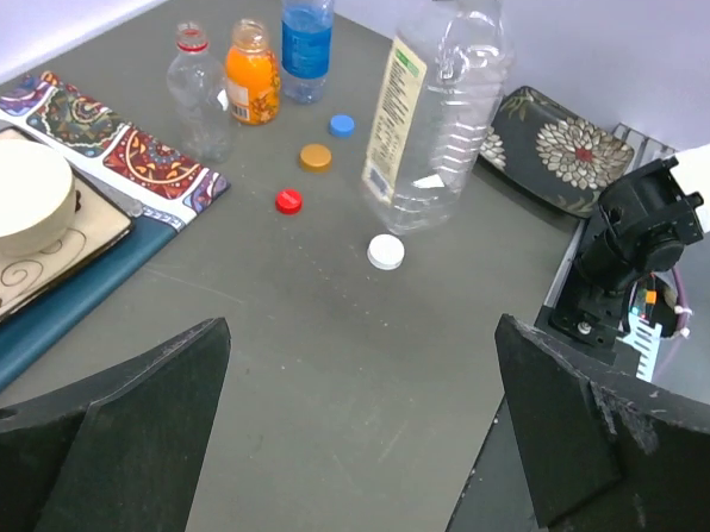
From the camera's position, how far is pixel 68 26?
65.4 centimetres

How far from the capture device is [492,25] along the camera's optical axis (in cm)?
32.8

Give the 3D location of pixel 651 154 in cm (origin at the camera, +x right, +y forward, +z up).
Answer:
(44.3, 68.8, 16.8)

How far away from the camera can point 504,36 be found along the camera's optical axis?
0.34 meters

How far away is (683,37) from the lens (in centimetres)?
60.2

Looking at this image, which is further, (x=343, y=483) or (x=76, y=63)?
(x=76, y=63)

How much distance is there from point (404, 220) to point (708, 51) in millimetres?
497

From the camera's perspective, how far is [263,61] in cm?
54.4

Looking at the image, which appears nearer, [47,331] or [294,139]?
[47,331]

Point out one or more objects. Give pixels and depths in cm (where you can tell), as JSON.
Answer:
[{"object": "dark floral plate", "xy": [554, 143], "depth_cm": 65.8}, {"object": "white cap", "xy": [386, 252], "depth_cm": 51.1}, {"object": "slim clear bottle", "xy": [199, 89]}, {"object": "red cap", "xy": [288, 201], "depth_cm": 52.9}]

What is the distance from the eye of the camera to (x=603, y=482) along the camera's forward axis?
8.2 centimetres

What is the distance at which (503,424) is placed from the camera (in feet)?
1.42

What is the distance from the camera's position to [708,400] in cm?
47.5

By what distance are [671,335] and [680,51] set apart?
38.6 centimetres

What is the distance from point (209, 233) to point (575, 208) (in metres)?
0.45

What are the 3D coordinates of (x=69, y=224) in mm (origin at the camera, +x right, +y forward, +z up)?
(-289, 469, 42)

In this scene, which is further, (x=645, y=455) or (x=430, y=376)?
(x=430, y=376)

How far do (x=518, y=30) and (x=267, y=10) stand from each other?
1.311 feet
